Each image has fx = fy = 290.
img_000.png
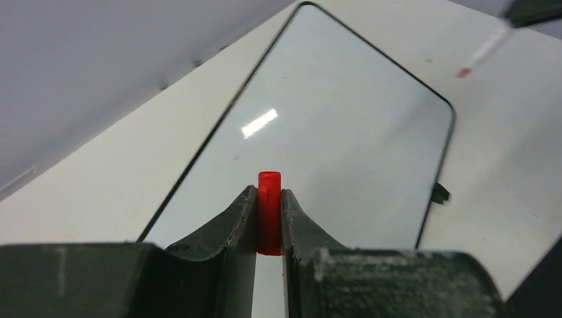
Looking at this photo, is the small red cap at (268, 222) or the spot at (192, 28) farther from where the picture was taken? the spot at (192, 28)
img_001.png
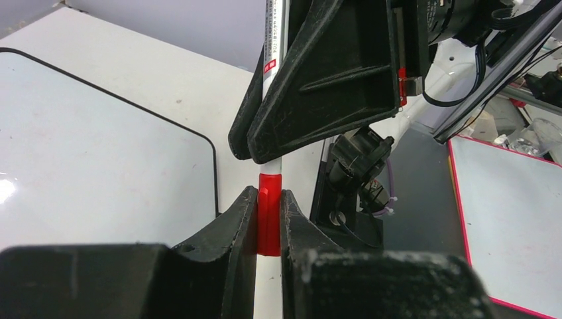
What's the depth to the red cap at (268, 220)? 5.1 inches
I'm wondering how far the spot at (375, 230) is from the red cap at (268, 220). 16.9 inches
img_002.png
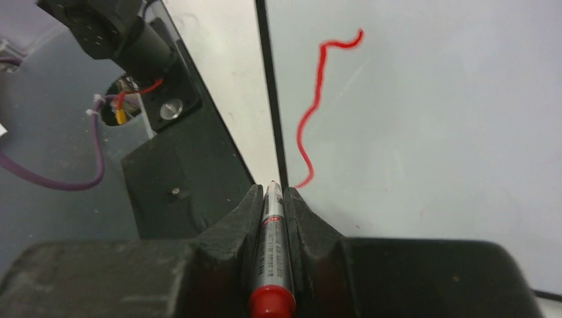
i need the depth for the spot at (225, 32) 15.0 inches
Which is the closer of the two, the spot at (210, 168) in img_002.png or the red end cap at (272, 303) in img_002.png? the red end cap at (272, 303) in img_002.png
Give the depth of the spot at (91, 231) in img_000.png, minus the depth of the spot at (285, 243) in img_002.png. 16.3 inches
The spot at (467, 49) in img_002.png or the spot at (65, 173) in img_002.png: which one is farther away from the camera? the spot at (65, 173) in img_002.png
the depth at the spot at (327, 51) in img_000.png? 15.7 inches
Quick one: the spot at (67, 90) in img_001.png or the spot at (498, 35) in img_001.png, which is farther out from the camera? the spot at (498, 35) in img_001.png
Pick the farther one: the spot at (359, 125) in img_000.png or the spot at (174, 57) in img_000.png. the spot at (174, 57) in img_000.png
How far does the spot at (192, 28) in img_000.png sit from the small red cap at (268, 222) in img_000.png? 26.1 inches
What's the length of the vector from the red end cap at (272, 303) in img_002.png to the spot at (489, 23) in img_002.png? 5.6 inches
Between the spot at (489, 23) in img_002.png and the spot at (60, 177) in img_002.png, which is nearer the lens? the spot at (489, 23) in img_002.png
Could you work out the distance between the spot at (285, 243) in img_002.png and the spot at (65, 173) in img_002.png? 15.4 inches
